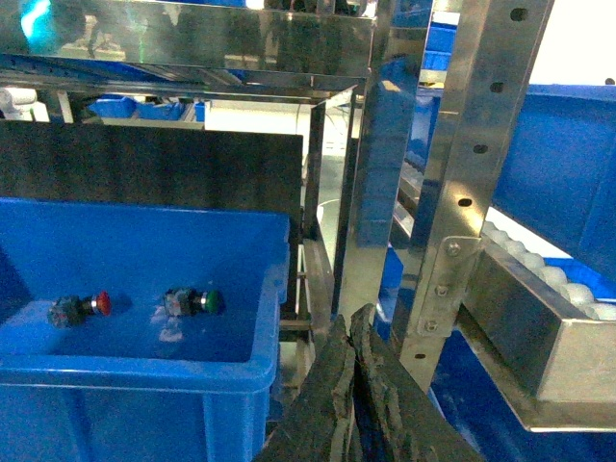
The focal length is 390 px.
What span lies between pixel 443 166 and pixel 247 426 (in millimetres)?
269

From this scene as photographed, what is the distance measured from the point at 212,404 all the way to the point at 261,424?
0.202 feet

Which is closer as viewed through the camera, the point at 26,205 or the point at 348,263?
the point at 348,263

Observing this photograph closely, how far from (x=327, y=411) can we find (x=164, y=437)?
282 millimetres

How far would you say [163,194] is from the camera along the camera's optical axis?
577mm

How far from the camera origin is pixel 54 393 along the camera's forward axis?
0.871 ft

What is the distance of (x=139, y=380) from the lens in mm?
254

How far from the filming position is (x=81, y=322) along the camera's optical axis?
22.08 inches

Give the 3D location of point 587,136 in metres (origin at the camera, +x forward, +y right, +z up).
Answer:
(0.397, 0.282, 0.102)

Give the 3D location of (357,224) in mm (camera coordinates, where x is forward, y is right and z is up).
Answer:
(324, 36, 9)

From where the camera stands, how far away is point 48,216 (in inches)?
22.33

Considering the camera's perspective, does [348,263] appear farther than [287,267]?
No

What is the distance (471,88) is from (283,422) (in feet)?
1.015

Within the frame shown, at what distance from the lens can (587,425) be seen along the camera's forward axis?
0.976 feet

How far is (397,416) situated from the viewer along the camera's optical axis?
6.6 centimetres

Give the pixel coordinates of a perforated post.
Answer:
(472,164)

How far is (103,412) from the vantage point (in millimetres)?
277
